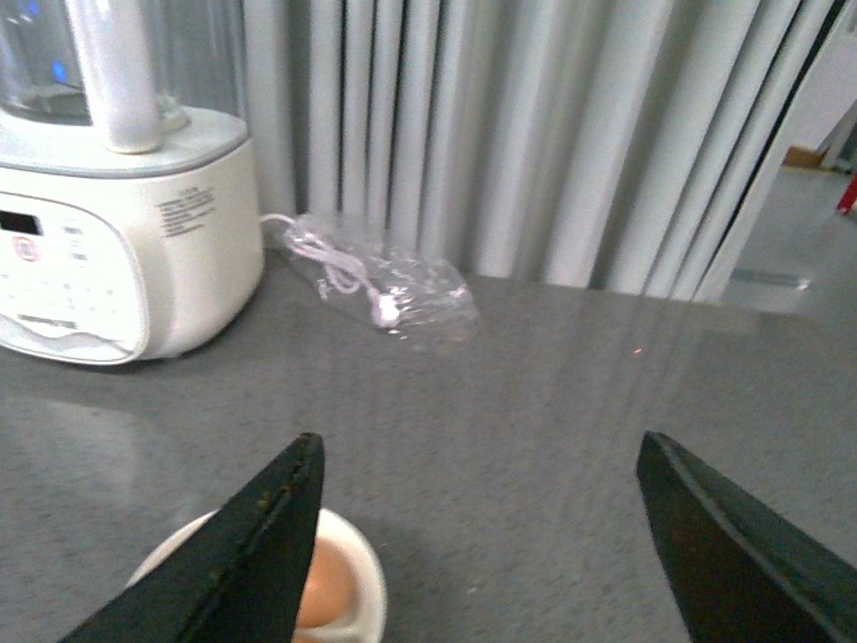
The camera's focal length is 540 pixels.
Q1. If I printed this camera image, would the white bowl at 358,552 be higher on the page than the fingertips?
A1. No.

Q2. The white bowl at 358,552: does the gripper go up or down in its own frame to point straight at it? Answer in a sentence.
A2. To aim directly at the white bowl at 358,552, the end effector must shift, in its own frame, down.

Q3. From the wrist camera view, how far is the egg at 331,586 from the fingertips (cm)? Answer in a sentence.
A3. The distance from the fingertips to the egg at 331,586 is 20.8 cm.

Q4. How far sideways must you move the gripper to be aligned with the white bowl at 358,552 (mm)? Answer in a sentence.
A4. Measured sideways from the fingers, the position of the white bowl at 358,552 is 46 mm to the left.

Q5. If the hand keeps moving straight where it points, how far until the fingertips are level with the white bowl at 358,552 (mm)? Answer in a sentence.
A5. For the fingertips to be even with the white bowl at 358,552, the arm must advance 106 mm.

